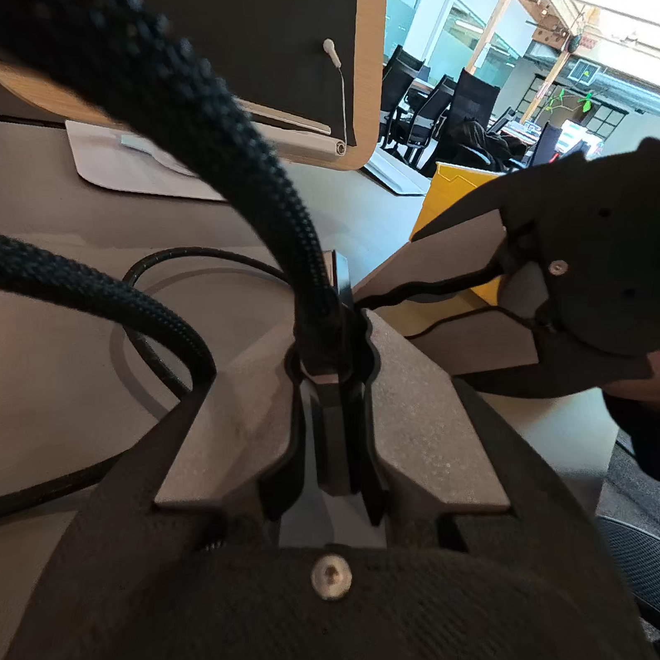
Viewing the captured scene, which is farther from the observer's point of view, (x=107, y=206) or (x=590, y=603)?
(x=107, y=206)

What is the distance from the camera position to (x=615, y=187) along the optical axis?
12.1 cm

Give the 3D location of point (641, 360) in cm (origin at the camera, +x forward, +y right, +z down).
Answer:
(11.4, 10.8, 1.1)

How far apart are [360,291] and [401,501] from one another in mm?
120

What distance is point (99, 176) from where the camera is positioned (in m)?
0.32

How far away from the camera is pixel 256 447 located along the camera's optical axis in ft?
0.24

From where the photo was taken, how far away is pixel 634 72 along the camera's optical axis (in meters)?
5.06

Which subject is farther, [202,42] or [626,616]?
[202,42]

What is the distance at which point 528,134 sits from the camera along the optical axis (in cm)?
459.0

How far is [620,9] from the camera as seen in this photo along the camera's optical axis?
15.274 ft

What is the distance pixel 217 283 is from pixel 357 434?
0.21 m

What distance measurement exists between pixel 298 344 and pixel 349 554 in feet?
0.17

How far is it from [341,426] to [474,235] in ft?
0.35

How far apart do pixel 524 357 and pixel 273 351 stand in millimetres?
99

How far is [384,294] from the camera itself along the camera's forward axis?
0.551ft

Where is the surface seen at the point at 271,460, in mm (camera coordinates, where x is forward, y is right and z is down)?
(70, -12, 28)

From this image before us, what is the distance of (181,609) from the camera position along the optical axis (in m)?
0.04

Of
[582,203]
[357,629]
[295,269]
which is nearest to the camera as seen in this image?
[357,629]

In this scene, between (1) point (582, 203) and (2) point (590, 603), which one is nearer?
(2) point (590, 603)

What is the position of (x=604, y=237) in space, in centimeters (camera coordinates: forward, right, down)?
(12.1, 9.9, -3.3)

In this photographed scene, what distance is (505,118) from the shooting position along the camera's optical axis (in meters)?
3.96

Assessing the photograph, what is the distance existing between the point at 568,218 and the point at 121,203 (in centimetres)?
33.7

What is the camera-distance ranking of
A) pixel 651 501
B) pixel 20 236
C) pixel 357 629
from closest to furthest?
pixel 357 629 → pixel 20 236 → pixel 651 501
